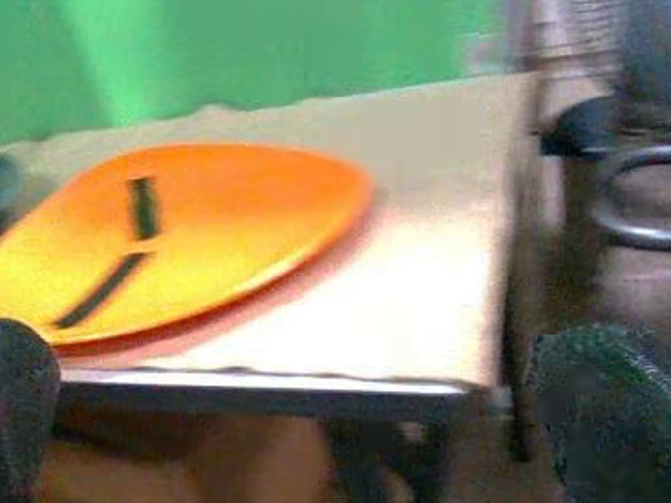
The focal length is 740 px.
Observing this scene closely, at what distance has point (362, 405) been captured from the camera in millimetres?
279

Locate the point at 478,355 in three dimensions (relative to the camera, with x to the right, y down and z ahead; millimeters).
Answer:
(53, 40, 285)

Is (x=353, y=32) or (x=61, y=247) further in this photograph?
(x=353, y=32)

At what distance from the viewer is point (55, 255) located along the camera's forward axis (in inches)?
16.50

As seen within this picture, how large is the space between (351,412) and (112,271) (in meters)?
0.177

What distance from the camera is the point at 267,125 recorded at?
56.0cm

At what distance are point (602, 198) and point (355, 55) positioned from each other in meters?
0.439

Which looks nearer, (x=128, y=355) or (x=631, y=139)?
(x=128, y=355)

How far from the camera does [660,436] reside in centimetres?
7.5

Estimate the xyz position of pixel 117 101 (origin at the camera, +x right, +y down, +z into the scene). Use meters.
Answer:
(-0.189, -0.130, 0.632)

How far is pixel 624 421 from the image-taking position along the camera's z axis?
0.265 feet

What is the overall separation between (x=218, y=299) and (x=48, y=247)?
0.154 meters

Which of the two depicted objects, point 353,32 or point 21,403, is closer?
point 21,403

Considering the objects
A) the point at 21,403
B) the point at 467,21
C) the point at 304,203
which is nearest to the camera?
the point at 21,403

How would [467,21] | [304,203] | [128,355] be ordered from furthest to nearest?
[467,21] → [304,203] → [128,355]

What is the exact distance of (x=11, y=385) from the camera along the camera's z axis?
0.269ft

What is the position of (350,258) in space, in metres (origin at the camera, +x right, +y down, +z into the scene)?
(0.006, 0.004, 0.359)

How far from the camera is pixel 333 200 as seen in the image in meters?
0.396

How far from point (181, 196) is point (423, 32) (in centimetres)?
21.1

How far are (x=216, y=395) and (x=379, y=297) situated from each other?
0.084 metres

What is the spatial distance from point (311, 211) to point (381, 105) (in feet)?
0.566

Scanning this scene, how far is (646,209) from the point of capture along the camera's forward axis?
0.859m

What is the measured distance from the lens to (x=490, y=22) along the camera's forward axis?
52.3 centimetres
